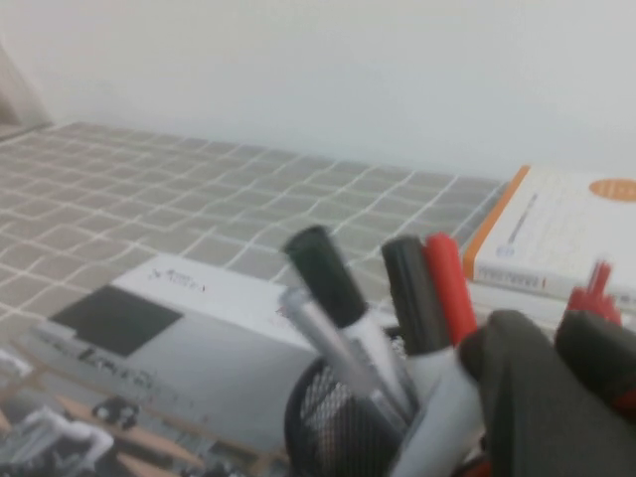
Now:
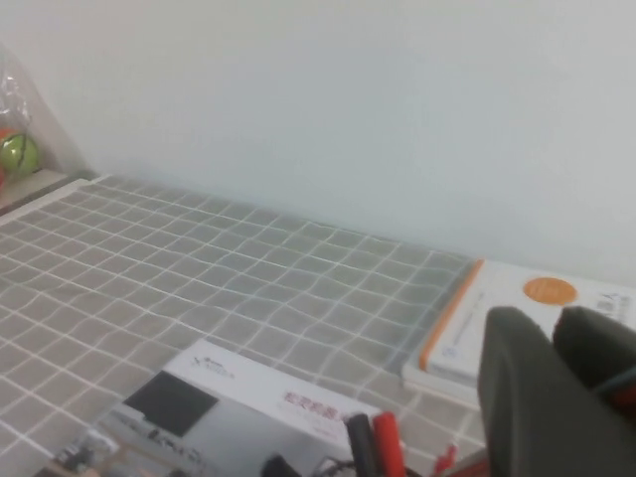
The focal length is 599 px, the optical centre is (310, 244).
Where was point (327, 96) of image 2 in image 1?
out of view
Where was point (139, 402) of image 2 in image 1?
[70, 317]
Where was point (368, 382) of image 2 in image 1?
[389, 298]
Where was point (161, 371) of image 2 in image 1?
[107, 284]
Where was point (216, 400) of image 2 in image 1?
[179, 316]
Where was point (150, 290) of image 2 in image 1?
[105, 217]
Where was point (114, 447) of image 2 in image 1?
[26, 370]
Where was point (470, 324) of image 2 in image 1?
[525, 224]
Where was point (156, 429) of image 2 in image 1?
[91, 349]
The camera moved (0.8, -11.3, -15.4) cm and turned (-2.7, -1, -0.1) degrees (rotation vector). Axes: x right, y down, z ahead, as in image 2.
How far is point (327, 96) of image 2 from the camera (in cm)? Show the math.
Same point in image 1: out of view, so can't triangulate
Estimated depth ≈ 76.1 cm
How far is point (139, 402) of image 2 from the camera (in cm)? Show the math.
Same point in image 1: (70, 317)
Lens distortion: small
Without the rotation = (70, 317) rotated by (2.7, 1, 0.1) degrees = (83, 288)
Disparity in y = 288 − 402 = -114 px
Pixels from centre = 288 − 244 = 44 px
Depth = (focal length × move down − pixels from centre × move ahead) / disparity = (599 × (-11.3) − 44 × (-15.4)) / (-114) = (-6768.7 − (-677.6)) / (-114) = -6091.1 / (-114) = 53.4 cm
